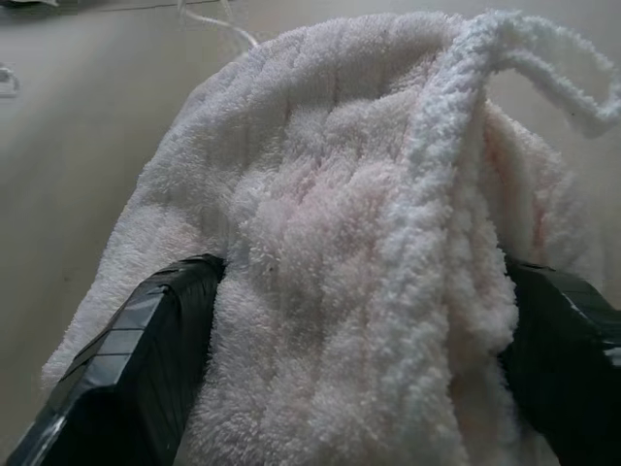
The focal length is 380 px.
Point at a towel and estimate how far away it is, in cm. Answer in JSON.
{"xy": [345, 164], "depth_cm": 8.2}
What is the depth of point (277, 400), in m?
0.069
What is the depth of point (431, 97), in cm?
6.8
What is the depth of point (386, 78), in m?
0.090
